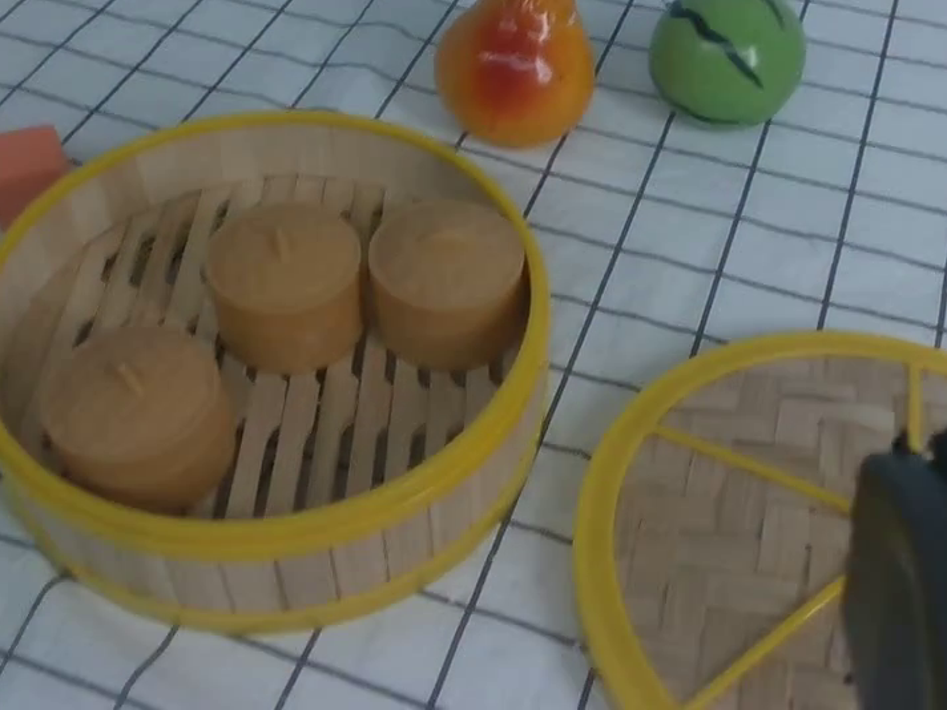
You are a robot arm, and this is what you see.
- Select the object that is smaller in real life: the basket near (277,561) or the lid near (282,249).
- the lid
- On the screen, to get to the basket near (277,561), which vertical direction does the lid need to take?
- down
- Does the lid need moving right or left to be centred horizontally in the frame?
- right
